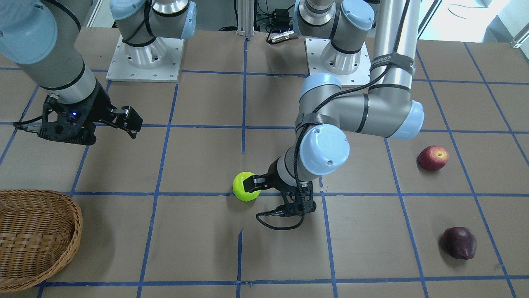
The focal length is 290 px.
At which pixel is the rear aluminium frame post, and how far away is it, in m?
(245, 28), 1.161 m
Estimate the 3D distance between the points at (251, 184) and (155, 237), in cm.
34.2
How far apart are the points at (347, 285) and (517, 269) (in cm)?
47.4
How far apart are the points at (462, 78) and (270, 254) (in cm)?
102.1
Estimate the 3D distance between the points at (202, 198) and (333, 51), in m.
0.695
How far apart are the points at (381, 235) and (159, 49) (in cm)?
96.5
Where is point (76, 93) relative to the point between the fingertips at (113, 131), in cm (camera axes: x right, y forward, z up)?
4.0, -18.8, 4.8
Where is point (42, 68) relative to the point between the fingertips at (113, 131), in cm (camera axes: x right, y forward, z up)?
3.5, -25.1, 7.0
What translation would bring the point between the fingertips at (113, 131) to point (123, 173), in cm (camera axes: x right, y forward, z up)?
-8.9, 22.6, -10.9
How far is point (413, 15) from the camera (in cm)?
52.0
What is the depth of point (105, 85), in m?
1.038
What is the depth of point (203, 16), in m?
2.287
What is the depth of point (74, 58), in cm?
42.2
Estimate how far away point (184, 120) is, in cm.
98.0
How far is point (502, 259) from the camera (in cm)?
79.6
